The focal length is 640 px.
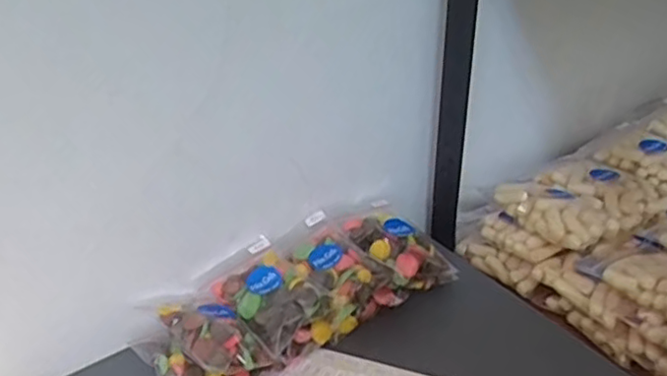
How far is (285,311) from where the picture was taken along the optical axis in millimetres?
487

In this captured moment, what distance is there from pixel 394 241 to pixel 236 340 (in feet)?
0.553

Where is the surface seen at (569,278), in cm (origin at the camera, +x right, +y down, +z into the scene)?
(20.8, 8.0, 56.2)

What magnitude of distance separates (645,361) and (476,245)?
187 millimetres

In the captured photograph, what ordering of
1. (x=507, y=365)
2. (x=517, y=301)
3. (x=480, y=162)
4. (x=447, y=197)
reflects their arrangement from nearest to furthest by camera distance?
1. (x=507, y=365)
2. (x=517, y=301)
3. (x=447, y=197)
4. (x=480, y=162)

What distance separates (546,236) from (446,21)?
8.46 inches

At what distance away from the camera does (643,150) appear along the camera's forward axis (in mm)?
691

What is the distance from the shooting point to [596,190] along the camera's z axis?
0.628m

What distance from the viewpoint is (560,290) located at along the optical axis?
57.1 cm

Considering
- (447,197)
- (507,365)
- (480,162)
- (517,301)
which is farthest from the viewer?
(480,162)

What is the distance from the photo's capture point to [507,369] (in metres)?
0.506

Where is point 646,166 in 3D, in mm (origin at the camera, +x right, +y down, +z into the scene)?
(329, -22, 667)

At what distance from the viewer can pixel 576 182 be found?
0.648 metres

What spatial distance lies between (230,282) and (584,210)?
325 mm

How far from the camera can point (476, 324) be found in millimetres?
536

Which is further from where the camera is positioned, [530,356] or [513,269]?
[513,269]

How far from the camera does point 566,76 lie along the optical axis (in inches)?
31.26

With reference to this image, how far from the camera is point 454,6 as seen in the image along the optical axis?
0.531 m

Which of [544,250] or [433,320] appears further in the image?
[544,250]

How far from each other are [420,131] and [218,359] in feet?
0.975

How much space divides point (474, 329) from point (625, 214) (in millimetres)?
197

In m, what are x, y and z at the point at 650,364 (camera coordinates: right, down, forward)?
(0.256, 0.142, 0.512)
